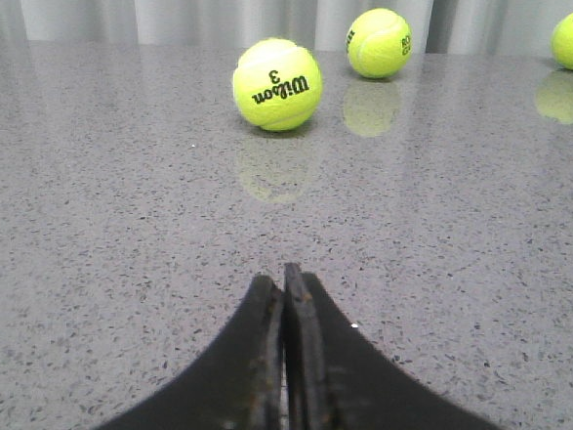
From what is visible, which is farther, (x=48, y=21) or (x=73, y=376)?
(x=48, y=21)

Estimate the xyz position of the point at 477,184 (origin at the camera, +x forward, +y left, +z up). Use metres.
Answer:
(0.303, -0.120, 0.019)

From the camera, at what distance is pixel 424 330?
0.20 metres

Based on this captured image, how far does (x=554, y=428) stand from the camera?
16.1 centimetres

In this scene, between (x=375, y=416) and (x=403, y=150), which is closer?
(x=375, y=416)

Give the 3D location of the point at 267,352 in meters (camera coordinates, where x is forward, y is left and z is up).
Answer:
(0.083, 0.003, -0.023)

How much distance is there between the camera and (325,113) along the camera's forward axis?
403 millimetres

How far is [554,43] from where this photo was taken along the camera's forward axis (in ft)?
1.75

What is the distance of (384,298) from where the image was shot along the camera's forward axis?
8.26 inches

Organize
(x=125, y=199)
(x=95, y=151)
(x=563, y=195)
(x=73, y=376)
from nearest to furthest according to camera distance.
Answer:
(x=73, y=376) → (x=125, y=199) → (x=563, y=195) → (x=95, y=151)

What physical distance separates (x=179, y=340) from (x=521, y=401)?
0.405ft

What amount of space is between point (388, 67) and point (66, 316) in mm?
379

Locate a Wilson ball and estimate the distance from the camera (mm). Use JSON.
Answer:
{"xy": [278, 83], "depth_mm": 326}

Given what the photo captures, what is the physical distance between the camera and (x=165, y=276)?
0.709 feet

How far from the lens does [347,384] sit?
70 mm

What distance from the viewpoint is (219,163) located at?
315mm

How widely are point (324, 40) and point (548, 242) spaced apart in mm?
411

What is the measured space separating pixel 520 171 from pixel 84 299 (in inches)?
10.82
